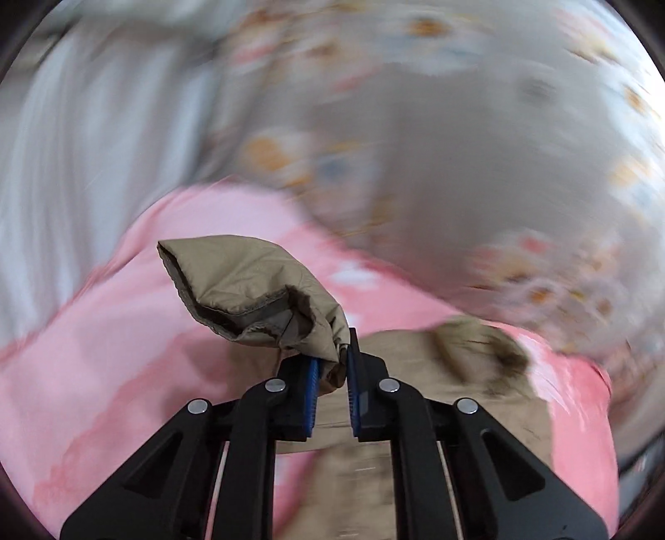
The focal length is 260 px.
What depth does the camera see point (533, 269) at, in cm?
Approx. 45.7 centimeters
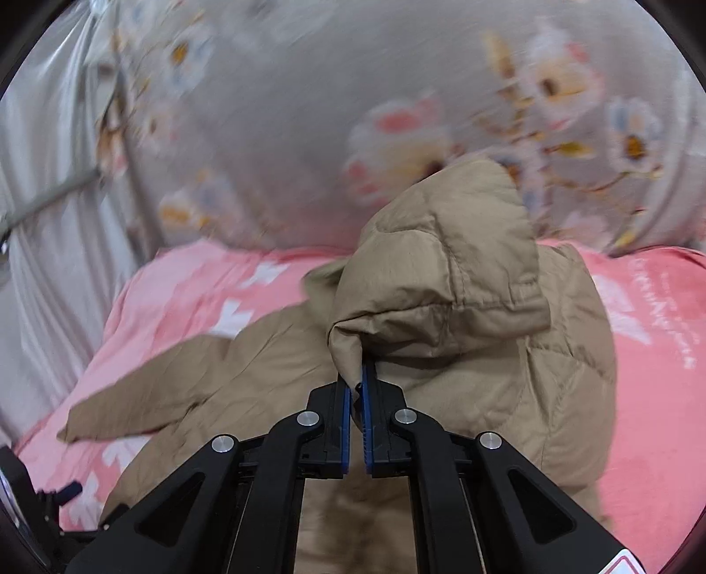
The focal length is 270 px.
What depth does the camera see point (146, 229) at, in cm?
Approx. 58.1 centimeters
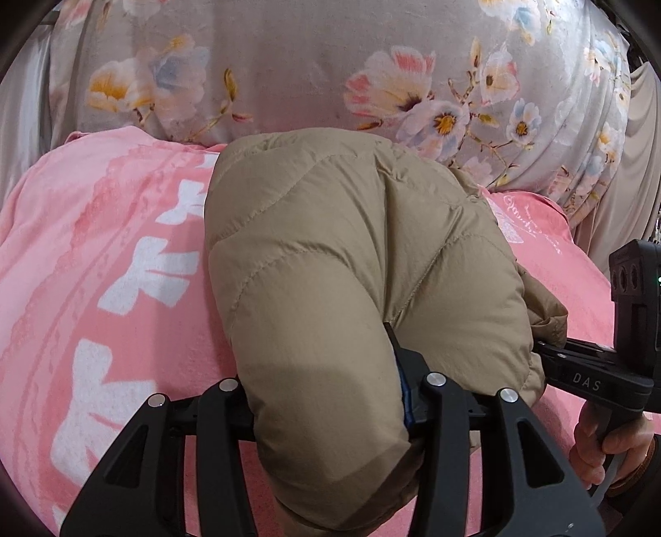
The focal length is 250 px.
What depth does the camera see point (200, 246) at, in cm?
Approx. 25.7 centimeters
